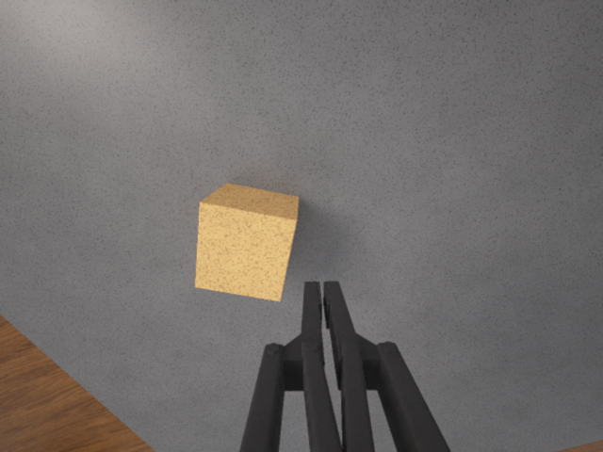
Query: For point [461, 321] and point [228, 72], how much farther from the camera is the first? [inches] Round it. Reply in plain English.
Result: That's about 4 inches.
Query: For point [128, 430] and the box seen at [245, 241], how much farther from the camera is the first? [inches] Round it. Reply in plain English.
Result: That's about 51 inches.
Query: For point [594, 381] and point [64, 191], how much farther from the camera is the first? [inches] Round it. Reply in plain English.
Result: That's about 4 inches.
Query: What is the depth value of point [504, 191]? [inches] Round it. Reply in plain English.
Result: 11 inches from the camera.
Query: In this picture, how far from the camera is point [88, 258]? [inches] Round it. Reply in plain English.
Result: Point [88, 258] sits about 13 inches away.
